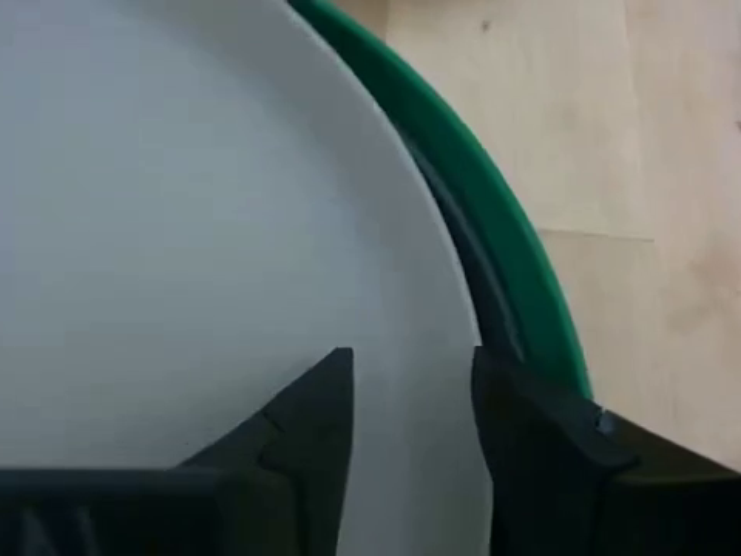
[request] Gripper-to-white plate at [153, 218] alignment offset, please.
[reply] 6.3 cm to the left, 2.7 cm up
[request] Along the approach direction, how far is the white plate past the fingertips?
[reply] Approximately 2.5 cm
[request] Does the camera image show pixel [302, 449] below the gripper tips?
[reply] Yes
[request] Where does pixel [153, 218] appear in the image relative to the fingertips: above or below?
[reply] Above
